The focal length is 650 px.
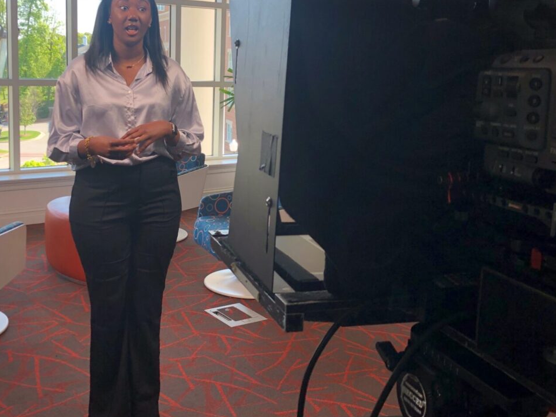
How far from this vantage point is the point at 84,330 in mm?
3090

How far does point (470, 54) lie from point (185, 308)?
2784mm

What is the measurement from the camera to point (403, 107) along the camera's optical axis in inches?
34.4

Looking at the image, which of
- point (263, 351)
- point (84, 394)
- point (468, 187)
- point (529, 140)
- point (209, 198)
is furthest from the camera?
point (209, 198)

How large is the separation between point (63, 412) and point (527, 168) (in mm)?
2125

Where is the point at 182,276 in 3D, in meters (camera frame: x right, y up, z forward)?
(-0.59, -0.41, 3.94)

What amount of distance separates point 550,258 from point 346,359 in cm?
229

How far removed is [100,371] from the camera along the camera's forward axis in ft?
6.71

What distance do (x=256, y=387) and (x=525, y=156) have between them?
2.10 meters

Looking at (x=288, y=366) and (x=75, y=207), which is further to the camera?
(x=288, y=366)

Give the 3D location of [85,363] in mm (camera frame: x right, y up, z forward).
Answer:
(-824, -661, 2765)

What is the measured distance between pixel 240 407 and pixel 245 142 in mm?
1722

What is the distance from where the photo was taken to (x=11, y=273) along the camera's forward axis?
8.92 ft

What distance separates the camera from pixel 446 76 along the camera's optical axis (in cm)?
86

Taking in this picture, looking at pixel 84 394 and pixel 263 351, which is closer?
pixel 84 394

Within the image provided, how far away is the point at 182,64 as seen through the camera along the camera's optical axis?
5.82 metres

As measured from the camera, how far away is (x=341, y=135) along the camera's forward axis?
84cm

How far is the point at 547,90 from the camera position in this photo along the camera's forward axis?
2.27ft

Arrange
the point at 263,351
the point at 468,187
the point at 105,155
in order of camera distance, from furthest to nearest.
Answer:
the point at 263,351, the point at 105,155, the point at 468,187

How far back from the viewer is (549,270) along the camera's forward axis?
77 cm

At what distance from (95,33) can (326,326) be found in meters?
1.96

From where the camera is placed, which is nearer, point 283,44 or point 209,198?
point 283,44

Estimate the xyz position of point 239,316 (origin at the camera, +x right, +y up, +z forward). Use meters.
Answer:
(-0.20, -0.55, 3.38)
